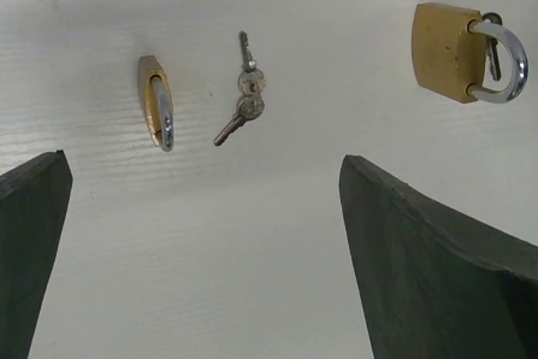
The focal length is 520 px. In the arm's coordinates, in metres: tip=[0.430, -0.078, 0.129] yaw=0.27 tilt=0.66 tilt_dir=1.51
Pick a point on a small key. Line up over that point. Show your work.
Small key: pixel (248, 105)
Spot straight below the gripper: (166, 93)
Gap right in the picture: about 0.049 m
Gap up in the picture: about -0.019 m
Picture right, in the arm's axes = (cos(yaw), sin(yaw)) = (cos(0.27), sin(0.27)) = (0.964, 0.267)
Picture up, in the arm's axes = (-sin(yaw), cos(yaw)) = (-0.267, 0.964)
Move = gap right * picture right + gap up * picture up = 0.049 * (0.964, 0.267) + (-0.019) * (-0.267, 0.964) = (0.052, -0.005) m
Target = tip + move = (0.430, -0.078) + (0.052, -0.005) = (0.482, -0.083) m
Length of the move = sqrt(0.052^2 + (-0.005)^2) = 0.052 m
Lined up before the move (within 0.02 m)? 0.052 >= 0.02, so no
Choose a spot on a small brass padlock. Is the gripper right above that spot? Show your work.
Small brass padlock: pixel (454, 35)
Spot straight below the gripper: (166, 93)
Gap right in the picture: about 0.146 m
Gap up in the picture: about 0.020 m
Picture right, in the arm's axes = (cos(yaw), sin(yaw)) = (cos(0.27), sin(0.27)) = (0.964, 0.267)
Picture up, in the arm's axes = (-sin(yaw), cos(yaw)) = (-0.267, 0.964)
Move = gap right * picture right + gap up * picture up = 0.146 * (0.964, 0.267) + 0.020 * (-0.267, 0.964) = (0.135, 0.058) m
Target = tip + move = (0.430, -0.078) + (0.135, 0.058) = (0.565, -0.020) m
Length of the move = sqrt(0.135^2 + 0.058^2) = 0.147 m
Lined up (within 0.02 m)? 0.147 >= 0.02, so no
